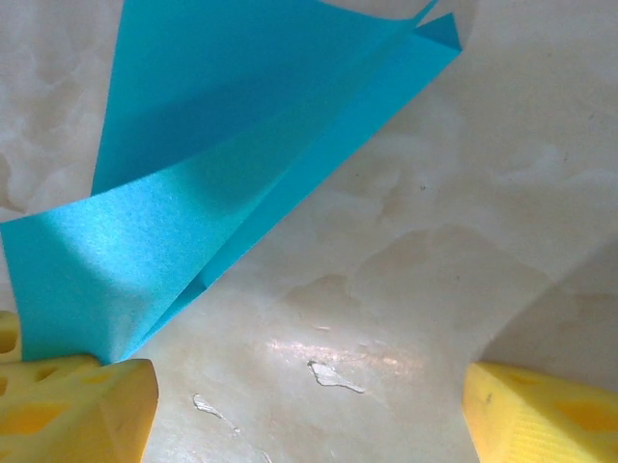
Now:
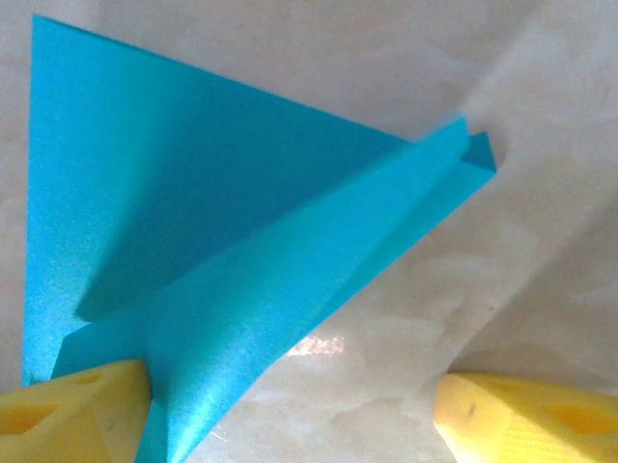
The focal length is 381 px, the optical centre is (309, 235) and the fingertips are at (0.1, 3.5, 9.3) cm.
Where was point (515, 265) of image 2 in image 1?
[449, 146]
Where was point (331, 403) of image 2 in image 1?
[288, 277]
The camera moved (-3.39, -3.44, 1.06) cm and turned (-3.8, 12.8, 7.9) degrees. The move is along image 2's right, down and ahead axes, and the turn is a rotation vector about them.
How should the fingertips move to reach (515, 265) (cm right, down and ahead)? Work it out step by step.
Match in image 1: (449, 146)
Lens distortion: small
With the camera's turn undone = (449, 146) rotated by (3.8, -12.8, -7.9) degrees = (346, 112)
Parallax in x = 346 − 515 = -169 px
Pixels from centre = 346 − 309 = 37 px
Depth = (focal length × move right − pixels from centre × move ahead) ÷ parallax = (381 × (-3.39) − 37 × 1.06) ÷ (-169) = (-1291.59 − 39.22) ÷ (-169) = -1330.81 ÷ (-169) = 7.9 cm
Right of the camera = (x − centre x) × depth ÷ focal length = (515 − 309) × 7.9 ÷ 381 = 4.3 cm
Down from the camera = (y − centre y) × depth ÷ focal length = (265 − 235) × 7.9 ÷ 381 = 0.6 cm
Offset = (right, down, depth) − fingertips = (4.3, 0.6, 7.9) − (0.1, 3.5, 9.3) = (4.2, -2.9, -1.4) cm
Between the fingers? no
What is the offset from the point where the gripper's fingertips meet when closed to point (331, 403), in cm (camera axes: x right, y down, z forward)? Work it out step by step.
Match in image 1: (288, 277)
Lens distortion: small
With the camera's turn undone = (288, 277) rotated by (3.8, -12.8, -7.9) degrees = (205, 261)
Parallax in y = 261 − 403 = -142 px
Pixels from centre = 261 − 235 = 26 px
Depth = (focal length × move down − pixels from centre × move ahead) ÷ parallax = (381 × (-3.44) − 26 × 1.06) ÷ (-142) = (-1310.64 − 27.56) ÷ (-142) = -1338.2 ÷ (-142) = 9.4 cm
Right of the camera = (x − centre x) × depth ÷ focal length = (331 − 309) × 9.4 ÷ 381 = 0.5 cm
Down from the camera = (y − centre y) × depth ÷ focal length = (403 − 235) × 9.4 ÷ 381 = 4.1 cm
Offset = (right, down, depth) − fingertips = (0.5, 4.1, 9.4) − (0.1, 3.5, 9.3) = (0.4, 0.6, 0.1) cm
Between the fingers? yes
